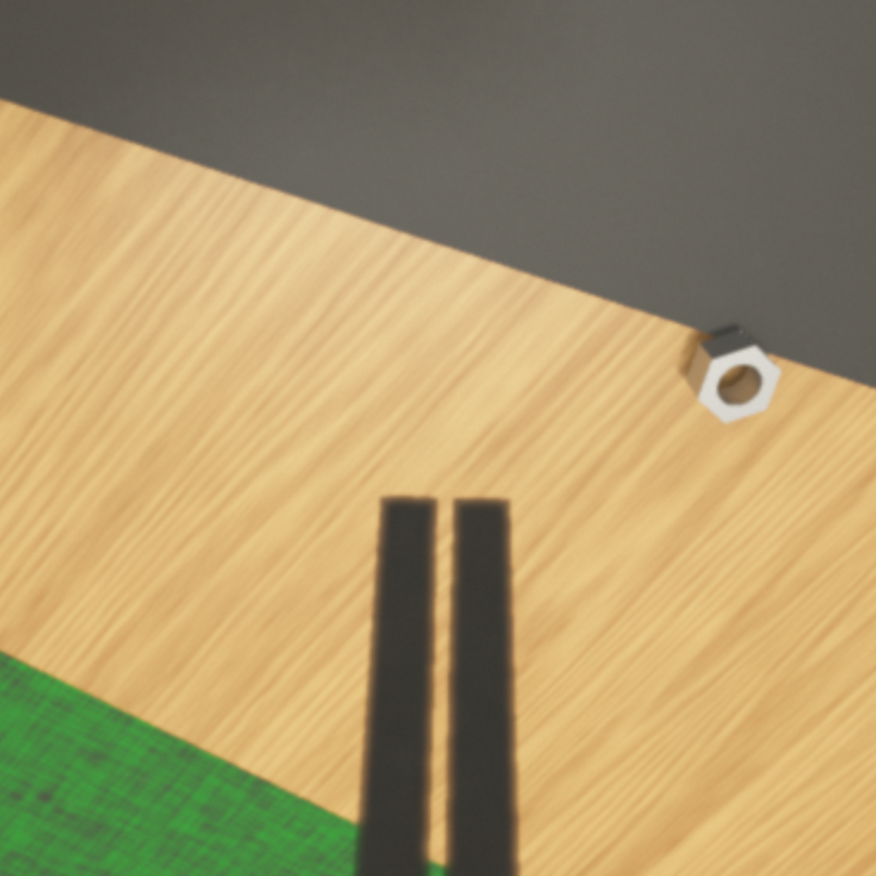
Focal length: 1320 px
Forward distance along the tool axis, fingertips to the nut? Reply in plain English.
Estimated 7.2 inches.

Is the gripper more to the left than the nut is?
yes

Does the point at column 582, row 601 appear on the left or right relative to the tool tip? Reply in plain English.
Hmm, right.

Looking at the image, is the point at column 784, row 365 situated on the gripper's left or right? Reply in plain English.
It's right for the point at column 784, row 365.

From where this photo was taken, how far away is the point at column 784, row 365? Reply in plain English.
13.8 inches or so.

How far does the camera sit from the point at column 582, row 601? Reply in plain English.
The point at column 582, row 601 sits about 14.8 inches away.

